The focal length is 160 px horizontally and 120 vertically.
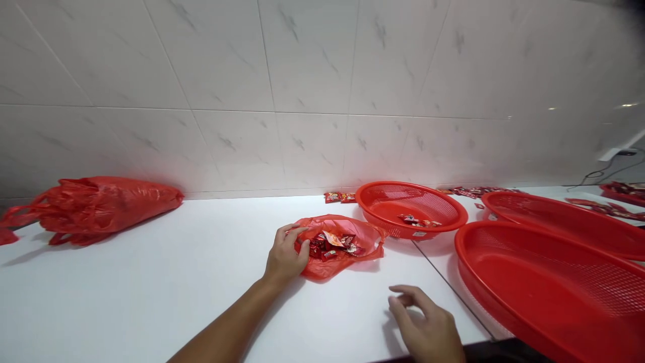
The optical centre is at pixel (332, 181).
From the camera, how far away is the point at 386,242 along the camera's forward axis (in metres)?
0.498

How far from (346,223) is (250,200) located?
0.483 metres

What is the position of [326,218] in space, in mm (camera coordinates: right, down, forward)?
(-19, 145, 474)

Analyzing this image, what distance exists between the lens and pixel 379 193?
78.3 cm

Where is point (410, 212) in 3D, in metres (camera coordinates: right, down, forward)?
(0.315, 0.169, 0.643)

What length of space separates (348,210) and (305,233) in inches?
8.80

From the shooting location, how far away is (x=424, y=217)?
1.990 ft

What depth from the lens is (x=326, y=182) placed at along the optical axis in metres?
0.734

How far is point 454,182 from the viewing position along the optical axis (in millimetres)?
882

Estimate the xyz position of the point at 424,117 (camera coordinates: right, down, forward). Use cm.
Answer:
(35.5, -32.9, 61.5)

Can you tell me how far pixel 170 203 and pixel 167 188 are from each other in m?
0.087

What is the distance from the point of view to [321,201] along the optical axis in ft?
2.377

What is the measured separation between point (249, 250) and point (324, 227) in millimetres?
276

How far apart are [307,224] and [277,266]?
0.142 meters

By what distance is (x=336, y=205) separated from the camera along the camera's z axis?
69.2 centimetres

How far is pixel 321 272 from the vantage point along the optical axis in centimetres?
36.4

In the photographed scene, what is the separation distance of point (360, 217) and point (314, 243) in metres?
0.229

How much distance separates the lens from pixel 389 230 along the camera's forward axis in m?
0.532
